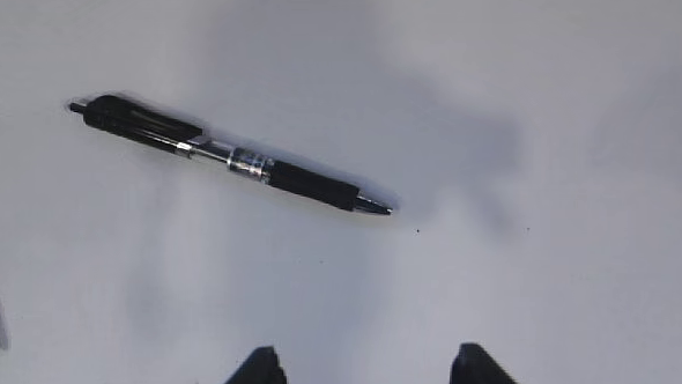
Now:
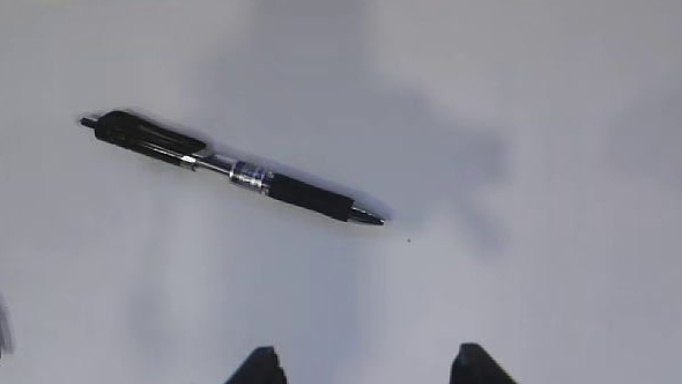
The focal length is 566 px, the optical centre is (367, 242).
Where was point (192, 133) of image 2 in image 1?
[187, 118]
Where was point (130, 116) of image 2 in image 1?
[121, 100]
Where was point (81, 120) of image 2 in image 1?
[69, 105]
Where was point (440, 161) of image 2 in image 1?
[450, 145]
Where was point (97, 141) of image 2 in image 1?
[87, 128]
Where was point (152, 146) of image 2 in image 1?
[144, 132]
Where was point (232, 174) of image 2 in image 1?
[230, 161]
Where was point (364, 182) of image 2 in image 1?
[369, 168]
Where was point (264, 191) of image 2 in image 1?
[264, 179]
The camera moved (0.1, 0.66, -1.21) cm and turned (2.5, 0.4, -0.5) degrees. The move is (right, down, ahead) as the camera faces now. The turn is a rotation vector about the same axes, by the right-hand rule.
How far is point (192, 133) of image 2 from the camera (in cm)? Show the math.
Same point in image 1: (187, 118)
Lens distortion: small
Corrected for the turn = (187, 118) rotated by (-2.5, -0.4, 0.5) degrees = (185, 142)
Disparity in y = 142 − 133 = 9 px, too small to triangulate
Depth by eye ≈ 26.7 cm
